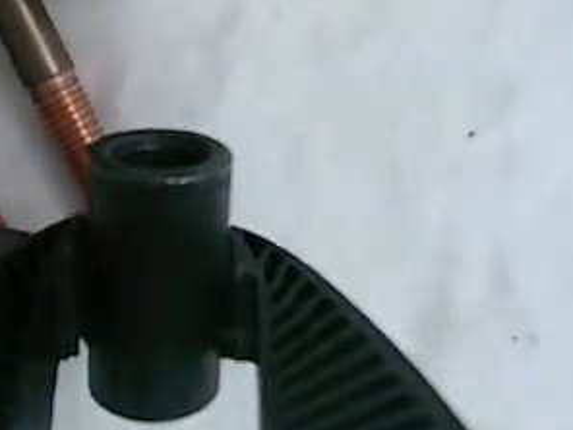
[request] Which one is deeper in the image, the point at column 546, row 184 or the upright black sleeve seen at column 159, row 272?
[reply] point at column 546, row 184
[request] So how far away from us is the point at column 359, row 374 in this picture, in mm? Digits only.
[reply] 103
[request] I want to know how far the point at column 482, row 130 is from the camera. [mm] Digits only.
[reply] 168
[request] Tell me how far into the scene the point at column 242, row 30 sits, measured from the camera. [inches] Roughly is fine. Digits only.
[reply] 6
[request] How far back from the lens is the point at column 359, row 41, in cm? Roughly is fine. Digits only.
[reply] 16
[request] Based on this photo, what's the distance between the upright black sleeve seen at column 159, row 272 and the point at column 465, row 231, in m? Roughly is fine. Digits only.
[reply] 0.08
